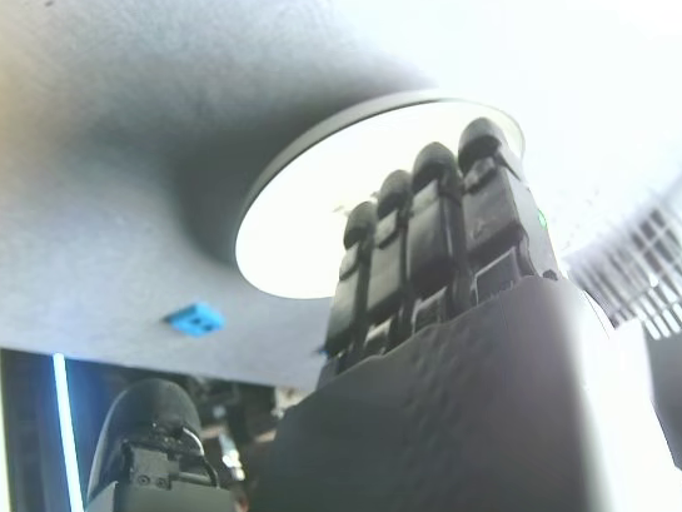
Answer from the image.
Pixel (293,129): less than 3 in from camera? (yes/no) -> no
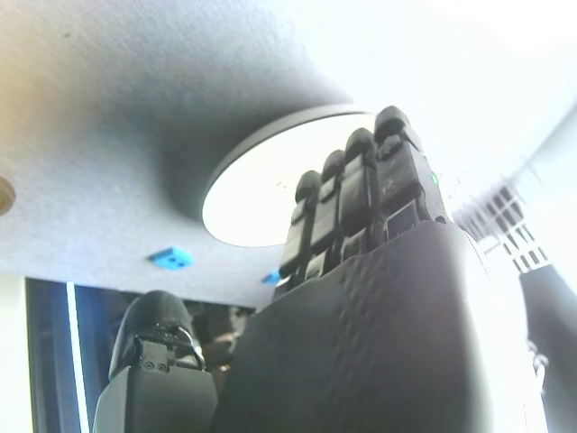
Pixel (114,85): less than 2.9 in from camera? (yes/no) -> no
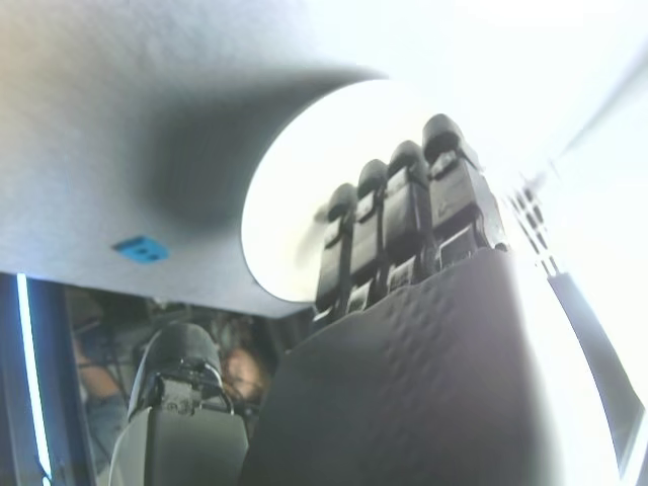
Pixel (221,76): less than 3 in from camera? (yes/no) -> no
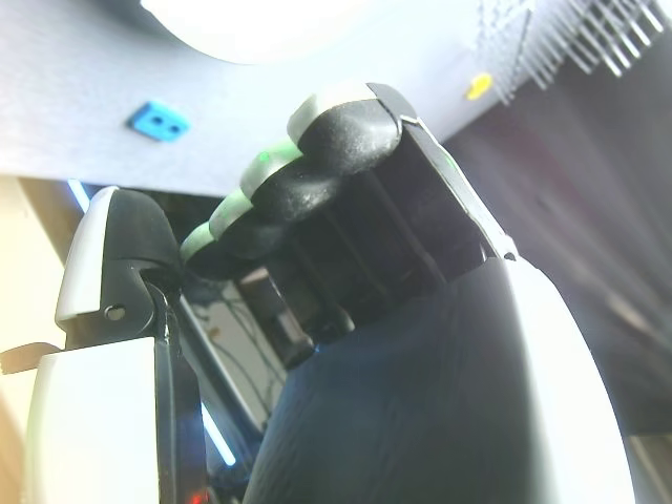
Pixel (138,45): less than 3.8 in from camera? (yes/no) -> no
